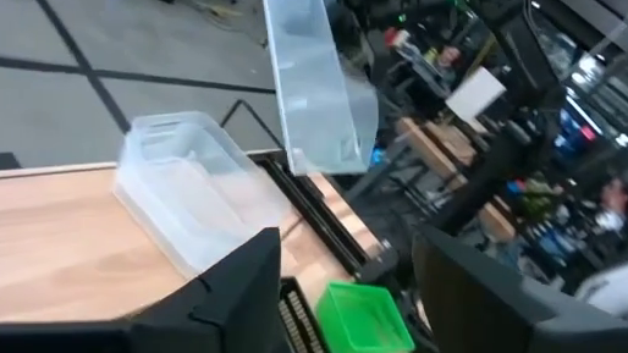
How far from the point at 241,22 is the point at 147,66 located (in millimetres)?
1998

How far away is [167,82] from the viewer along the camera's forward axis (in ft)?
8.27

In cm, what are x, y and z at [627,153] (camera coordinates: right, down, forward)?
(240.3, -17.8, 302.3)

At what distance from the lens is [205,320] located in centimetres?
5.8

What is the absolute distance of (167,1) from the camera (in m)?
3.37

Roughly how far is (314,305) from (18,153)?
4.693 feet

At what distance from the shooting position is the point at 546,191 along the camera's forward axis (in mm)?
2416

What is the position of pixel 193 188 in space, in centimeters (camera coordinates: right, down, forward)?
(-18.5, 1.9, 60.5)

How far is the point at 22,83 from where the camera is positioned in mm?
1737

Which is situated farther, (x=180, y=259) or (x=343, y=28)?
(x=180, y=259)

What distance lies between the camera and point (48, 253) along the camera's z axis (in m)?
0.40

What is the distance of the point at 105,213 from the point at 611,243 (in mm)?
2997

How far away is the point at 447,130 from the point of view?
246.5cm

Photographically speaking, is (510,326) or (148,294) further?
(148,294)

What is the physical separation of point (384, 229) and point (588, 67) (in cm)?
265.2

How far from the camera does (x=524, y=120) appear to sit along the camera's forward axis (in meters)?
0.58

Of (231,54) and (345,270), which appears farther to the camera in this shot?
(231,54)

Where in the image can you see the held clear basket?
(313, 75)
